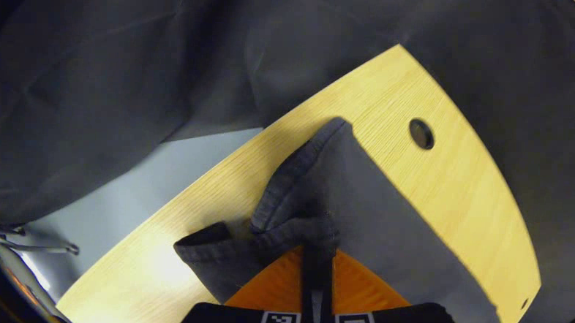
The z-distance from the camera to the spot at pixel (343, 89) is 293mm.
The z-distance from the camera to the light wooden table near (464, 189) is 318mm.
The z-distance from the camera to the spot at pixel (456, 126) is 344mm.
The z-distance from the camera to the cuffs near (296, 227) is 161mm.
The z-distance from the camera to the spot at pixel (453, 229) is 292mm.
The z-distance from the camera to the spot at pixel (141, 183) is 890mm.
